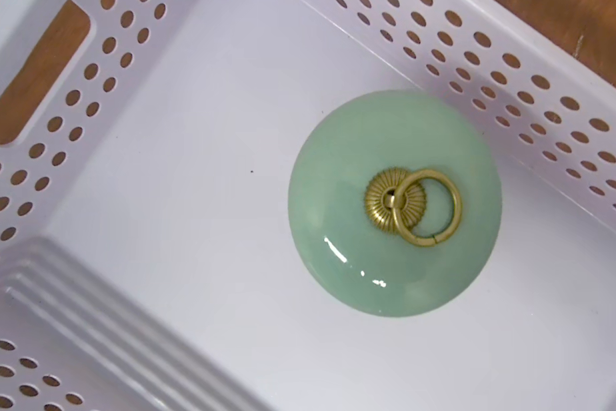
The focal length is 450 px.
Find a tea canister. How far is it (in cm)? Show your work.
Pixel: (347, 243)
Edges: (318, 125), (471, 283)
Size in the image = √((471 - 318)² + (283 - 125)²) = 220 px
True size ≈ 7.7 cm
Distance from the camera = focal length · true size / size in the image = 450 · 7.7 / 220 = 15.8 cm
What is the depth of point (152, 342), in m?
0.25
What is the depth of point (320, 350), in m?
0.25
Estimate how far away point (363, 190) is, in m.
0.16
